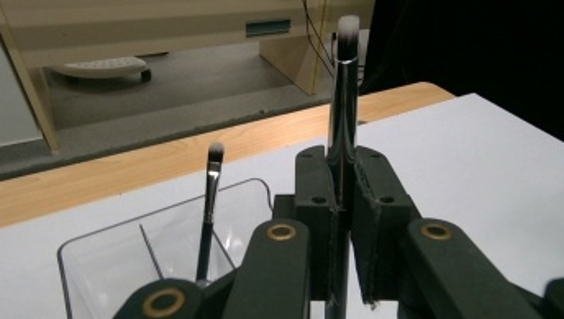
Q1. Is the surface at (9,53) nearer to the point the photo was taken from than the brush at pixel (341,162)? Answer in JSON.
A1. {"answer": false}

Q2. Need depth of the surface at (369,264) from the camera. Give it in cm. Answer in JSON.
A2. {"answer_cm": 8.1}

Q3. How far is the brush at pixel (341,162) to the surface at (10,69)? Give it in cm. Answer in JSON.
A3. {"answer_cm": 137.9}

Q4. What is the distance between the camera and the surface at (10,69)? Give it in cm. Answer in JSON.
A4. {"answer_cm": 113.8}

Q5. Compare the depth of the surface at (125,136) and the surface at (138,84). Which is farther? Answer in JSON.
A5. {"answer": "surface at (138,84)"}

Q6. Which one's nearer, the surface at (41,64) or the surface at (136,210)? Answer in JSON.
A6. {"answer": "surface at (136,210)"}

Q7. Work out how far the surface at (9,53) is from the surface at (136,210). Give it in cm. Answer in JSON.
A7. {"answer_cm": 110.7}

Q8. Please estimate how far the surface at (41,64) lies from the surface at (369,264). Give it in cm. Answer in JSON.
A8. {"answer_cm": 142.9}

